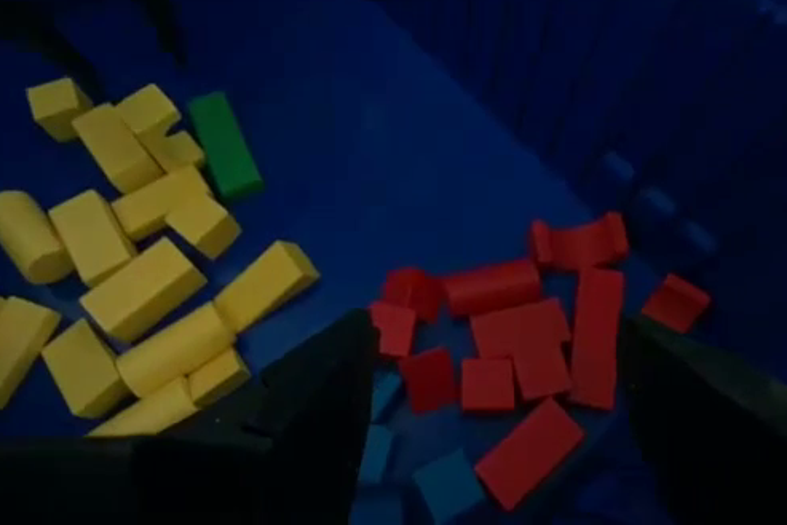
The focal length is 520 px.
- Locate any red blocks with one point.
- (518, 343)
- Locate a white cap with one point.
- I can't find the white cap in this picture.
